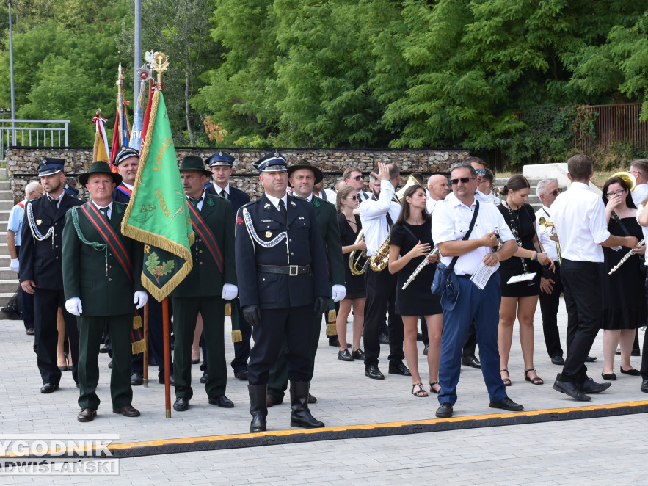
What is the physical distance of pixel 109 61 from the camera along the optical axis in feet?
184

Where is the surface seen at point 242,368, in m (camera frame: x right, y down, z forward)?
(-0.83, 1.29, 8.68)

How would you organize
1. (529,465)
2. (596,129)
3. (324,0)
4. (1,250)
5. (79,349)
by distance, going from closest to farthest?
(529,465) < (79,349) < (1,250) < (596,129) < (324,0)

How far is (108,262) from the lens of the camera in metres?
6.98

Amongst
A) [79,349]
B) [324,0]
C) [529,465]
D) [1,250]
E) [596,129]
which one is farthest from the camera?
[324,0]

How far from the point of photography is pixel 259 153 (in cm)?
1996

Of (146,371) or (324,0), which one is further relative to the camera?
(324,0)

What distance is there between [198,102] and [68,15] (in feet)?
93.7

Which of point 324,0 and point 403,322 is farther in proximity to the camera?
point 324,0

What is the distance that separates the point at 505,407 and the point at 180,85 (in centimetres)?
4618

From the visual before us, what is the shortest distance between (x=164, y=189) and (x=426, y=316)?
260 centimetres

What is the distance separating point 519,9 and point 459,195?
73.5ft

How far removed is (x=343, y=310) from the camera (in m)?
9.83

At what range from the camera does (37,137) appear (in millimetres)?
22651

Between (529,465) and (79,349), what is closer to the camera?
(529,465)

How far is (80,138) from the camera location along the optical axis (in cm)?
4966

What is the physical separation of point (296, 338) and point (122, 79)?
5740 mm

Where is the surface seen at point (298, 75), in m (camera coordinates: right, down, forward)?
(-1.00, -6.53, 33.12)

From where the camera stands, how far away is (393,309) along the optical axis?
8924 mm

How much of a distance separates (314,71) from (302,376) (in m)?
27.7

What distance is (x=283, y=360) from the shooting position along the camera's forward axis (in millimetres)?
7654

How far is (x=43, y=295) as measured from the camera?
836cm

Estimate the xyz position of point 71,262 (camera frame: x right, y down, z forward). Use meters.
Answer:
(-2.04, 0.16, 6.90)
